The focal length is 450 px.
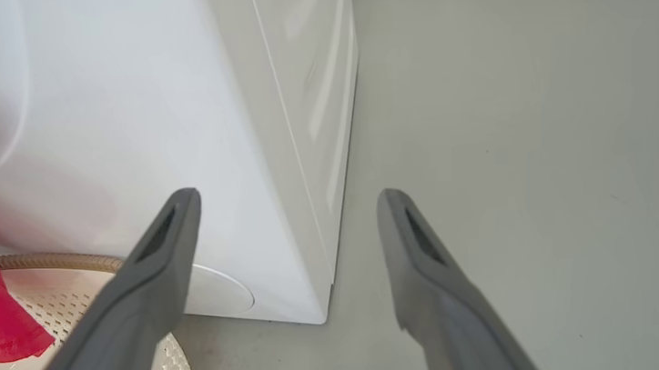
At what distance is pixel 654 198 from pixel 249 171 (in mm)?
414

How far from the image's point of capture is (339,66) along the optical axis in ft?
1.558

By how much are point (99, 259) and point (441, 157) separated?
374 millimetres

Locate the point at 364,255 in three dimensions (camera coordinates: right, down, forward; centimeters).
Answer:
(3.3, 7.0, 47.2)

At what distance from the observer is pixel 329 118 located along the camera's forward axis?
420mm

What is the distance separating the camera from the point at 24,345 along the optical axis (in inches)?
12.13

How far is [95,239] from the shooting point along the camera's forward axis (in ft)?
1.083

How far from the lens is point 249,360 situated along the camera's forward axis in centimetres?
42.2

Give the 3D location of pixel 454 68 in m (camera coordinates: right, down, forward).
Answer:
(0.171, -0.162, 0.627)

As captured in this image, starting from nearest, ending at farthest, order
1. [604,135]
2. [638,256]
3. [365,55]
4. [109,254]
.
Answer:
[109,254] → [638,256] → [604,135] → [365,55]

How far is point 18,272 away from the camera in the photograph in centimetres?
36.2

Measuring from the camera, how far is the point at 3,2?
0.177m

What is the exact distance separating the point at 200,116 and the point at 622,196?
43.1 cm

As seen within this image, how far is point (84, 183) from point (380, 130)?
0.385 meters

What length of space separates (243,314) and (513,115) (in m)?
0.385

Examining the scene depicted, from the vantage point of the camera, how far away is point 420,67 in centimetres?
64.3

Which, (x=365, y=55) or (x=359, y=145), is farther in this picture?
(x=365, y=55)

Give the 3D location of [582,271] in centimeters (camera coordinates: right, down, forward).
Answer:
(21.9, 7.3, 43.0)

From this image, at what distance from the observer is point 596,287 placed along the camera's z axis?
42.0 centimetres

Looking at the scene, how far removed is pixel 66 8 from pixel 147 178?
0.115 meters

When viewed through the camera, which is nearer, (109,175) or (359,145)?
(109,175)

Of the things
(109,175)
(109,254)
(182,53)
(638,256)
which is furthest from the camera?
(638,256)

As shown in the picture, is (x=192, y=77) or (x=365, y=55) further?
(x=365, y=55)
